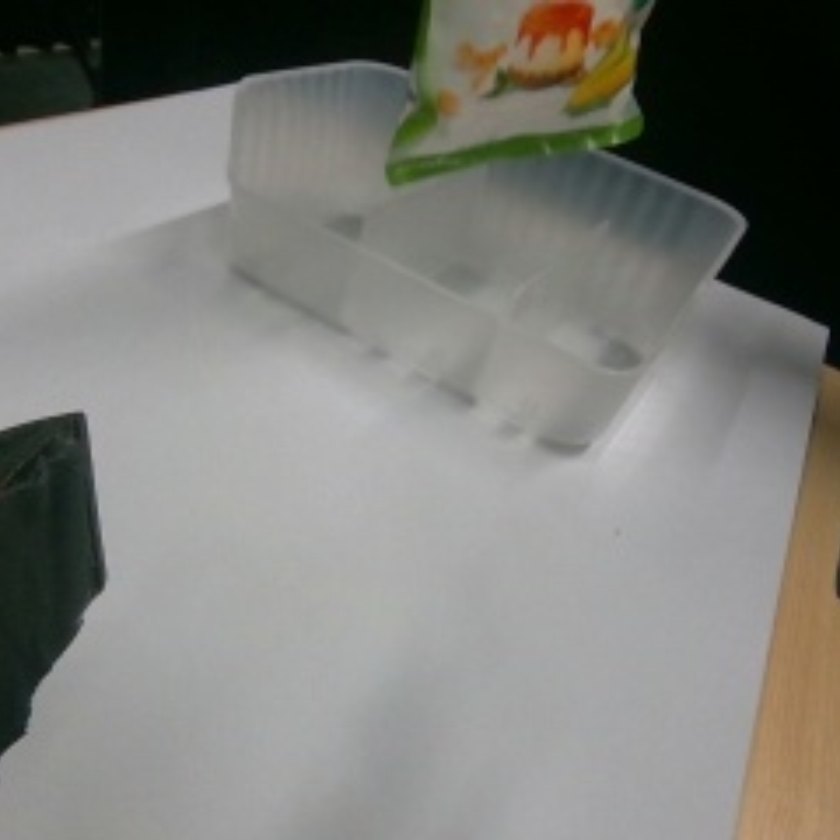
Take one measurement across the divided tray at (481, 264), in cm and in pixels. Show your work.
Physical size ~ 25.1 cm
Opposite edges: (234, 109), (666, 342)
Apparent size = sqrt((666 - 234)**2 + (342 - 109)**2) = 491 px
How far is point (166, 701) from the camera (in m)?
0.210
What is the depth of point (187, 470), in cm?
28.0
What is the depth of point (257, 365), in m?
0.338
